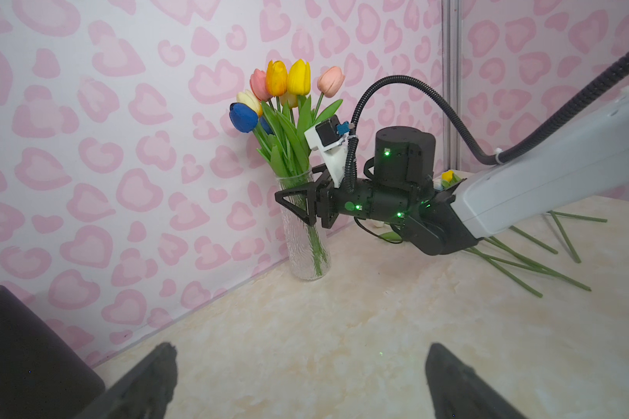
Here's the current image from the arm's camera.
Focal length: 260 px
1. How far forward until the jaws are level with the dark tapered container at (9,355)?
roughly 14.7 centimeters
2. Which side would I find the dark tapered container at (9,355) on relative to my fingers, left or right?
left
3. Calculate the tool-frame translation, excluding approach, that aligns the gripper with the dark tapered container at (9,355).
left 34.3 centimeters, then down 19.7 centimeters
